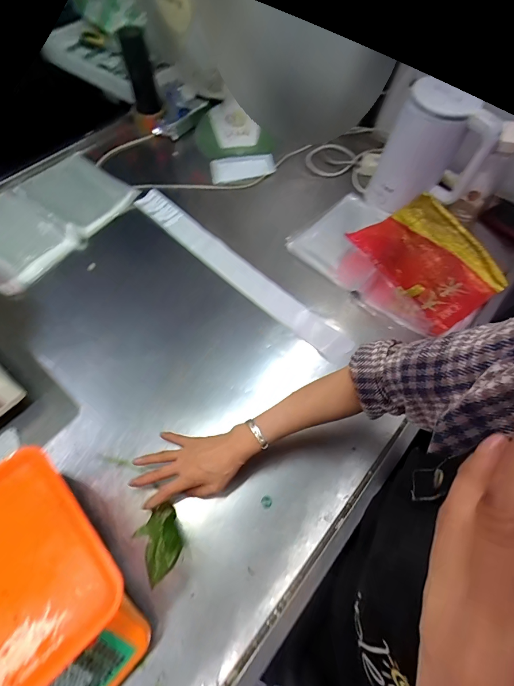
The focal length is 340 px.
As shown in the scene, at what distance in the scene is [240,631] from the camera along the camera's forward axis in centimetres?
43.0

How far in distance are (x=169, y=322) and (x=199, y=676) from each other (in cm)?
50.3

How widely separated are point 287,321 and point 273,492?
0.31 metres

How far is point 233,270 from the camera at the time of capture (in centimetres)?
68.5

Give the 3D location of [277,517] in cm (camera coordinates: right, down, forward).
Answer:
(3.0, 25.9, 49.8)

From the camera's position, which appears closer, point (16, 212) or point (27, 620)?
point (27, 620)

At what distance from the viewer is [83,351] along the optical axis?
24.77 inches

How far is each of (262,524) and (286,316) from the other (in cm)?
36.1

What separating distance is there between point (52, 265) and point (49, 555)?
0.54 meters

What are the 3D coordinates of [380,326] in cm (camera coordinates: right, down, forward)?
(23.7, -3.3, 64.4)

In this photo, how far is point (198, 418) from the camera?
58.3 centimetres

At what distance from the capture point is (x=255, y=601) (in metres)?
0.45

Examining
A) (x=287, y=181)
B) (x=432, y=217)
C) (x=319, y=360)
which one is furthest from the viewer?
(x=287, y=181)

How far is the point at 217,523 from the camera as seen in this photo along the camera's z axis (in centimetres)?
49.8

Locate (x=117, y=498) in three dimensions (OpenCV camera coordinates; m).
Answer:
(-0.217, 0.241, 0.520)

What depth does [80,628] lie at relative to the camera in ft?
1.18

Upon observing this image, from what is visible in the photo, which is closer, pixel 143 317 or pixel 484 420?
pixel 484 420

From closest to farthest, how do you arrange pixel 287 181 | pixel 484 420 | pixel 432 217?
pixel 484 420 < pixel 432 217 < pixel 287 181

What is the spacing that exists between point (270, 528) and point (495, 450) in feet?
1.45

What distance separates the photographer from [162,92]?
2.565 ft

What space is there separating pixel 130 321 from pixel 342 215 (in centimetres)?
56.3

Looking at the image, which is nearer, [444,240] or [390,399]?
[390,399]

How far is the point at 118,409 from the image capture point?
57.9 cm
